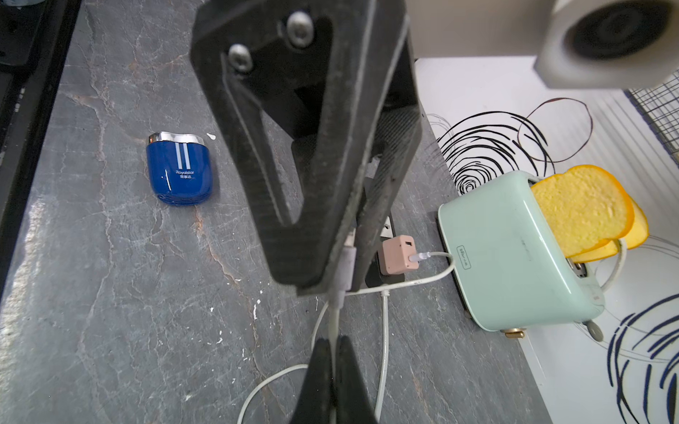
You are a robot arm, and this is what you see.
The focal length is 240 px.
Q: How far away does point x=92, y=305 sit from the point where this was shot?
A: 18.3 centimetres
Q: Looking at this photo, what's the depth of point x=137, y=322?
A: 19.4 centimetres
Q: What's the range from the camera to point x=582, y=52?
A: 7.2 centimetres
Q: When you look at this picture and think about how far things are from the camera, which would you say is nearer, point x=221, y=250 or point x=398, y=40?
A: Point x=398, y=40
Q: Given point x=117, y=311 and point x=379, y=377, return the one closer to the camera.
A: Point x=117, y=311
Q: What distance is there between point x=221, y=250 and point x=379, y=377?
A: 23.6 centimetres
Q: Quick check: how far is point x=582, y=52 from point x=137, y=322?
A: 29.7 centimetres
